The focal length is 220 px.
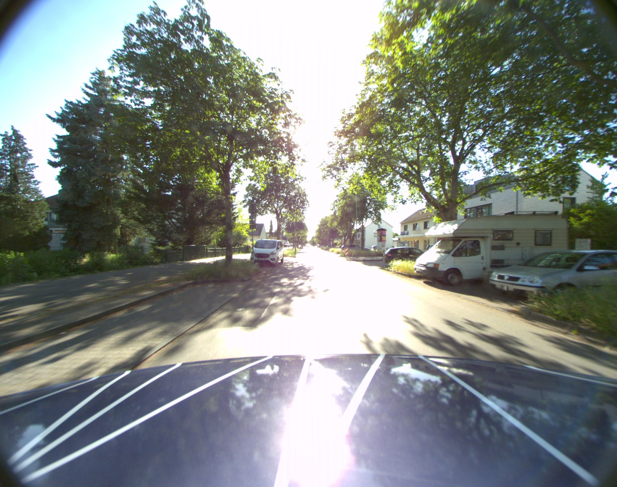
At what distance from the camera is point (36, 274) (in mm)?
8112

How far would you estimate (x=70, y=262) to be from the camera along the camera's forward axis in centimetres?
941

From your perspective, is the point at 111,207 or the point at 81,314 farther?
the point at 111,207

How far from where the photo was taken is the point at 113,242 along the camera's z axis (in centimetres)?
1733

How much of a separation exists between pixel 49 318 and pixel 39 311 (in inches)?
32.1

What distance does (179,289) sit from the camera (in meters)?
7.31

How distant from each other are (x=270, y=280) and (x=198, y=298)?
3987 mm

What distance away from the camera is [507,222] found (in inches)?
320

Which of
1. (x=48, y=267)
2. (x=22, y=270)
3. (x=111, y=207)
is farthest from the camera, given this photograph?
(x=111, y=207)

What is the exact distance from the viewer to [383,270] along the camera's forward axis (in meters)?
14.2

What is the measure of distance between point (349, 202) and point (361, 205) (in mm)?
1936

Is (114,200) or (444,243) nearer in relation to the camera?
(444,243)

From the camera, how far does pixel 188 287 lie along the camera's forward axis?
775 cm

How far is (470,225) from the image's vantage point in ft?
26.8

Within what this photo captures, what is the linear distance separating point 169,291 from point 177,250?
1158 cm

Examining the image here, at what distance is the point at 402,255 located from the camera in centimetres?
1526

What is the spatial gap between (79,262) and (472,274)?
1665 centimetres

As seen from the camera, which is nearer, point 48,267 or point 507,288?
point 507,288

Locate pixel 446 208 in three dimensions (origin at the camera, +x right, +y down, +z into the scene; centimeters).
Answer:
(778, -213, 1228)

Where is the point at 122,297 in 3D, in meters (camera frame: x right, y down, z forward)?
(-5.24, 1.44, 6.05)

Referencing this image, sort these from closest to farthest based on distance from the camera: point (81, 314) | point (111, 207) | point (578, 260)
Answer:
1. point (81, 314)
2. point (578, 260)
3. point (111, 207)

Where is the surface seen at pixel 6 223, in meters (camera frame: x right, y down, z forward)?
(-25.41, -1.85, 18.17)

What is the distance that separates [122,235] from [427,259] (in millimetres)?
25749
